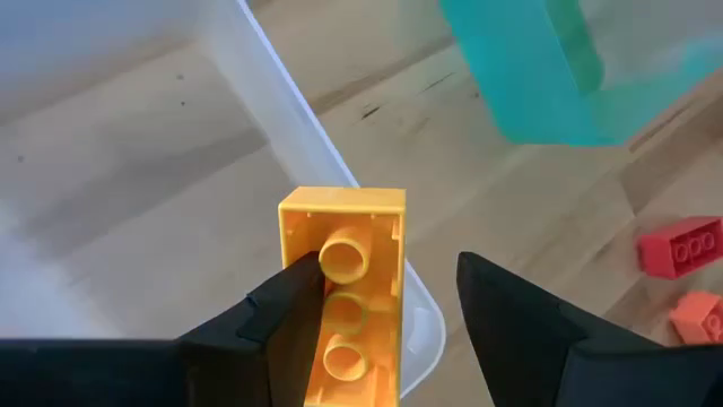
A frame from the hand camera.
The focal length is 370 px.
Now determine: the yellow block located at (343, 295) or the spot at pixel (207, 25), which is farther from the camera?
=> The spot at pixel (207, 25) is farther.
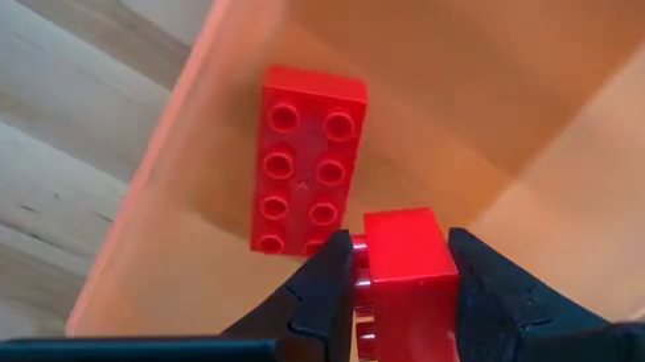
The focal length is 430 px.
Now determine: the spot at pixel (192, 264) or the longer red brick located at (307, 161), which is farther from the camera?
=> The spot at pixel (192, 264) is farther.
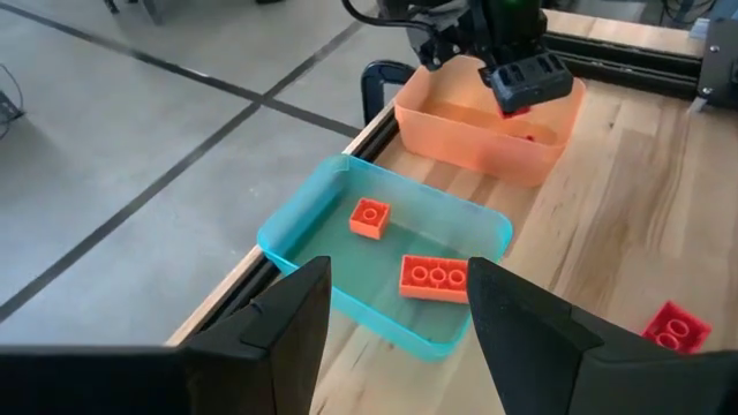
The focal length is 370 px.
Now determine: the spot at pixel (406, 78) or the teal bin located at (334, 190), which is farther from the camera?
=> The spot at pixel (406, 78) is farther.
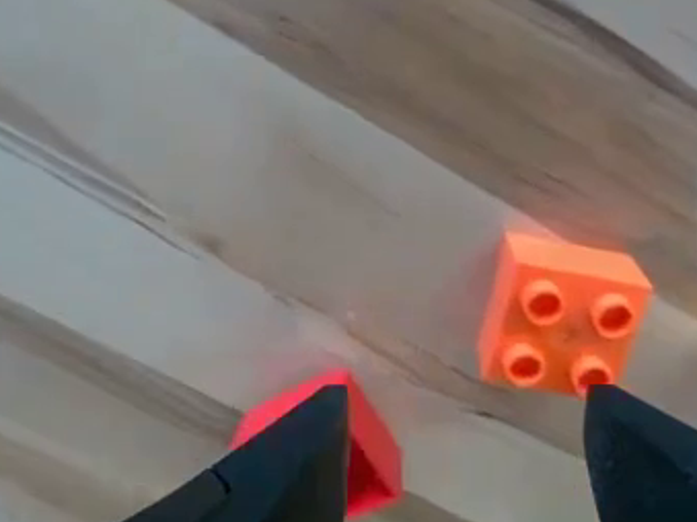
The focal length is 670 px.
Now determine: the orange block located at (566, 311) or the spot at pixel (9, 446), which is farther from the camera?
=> The spot at pixel (9, 446) is farther.
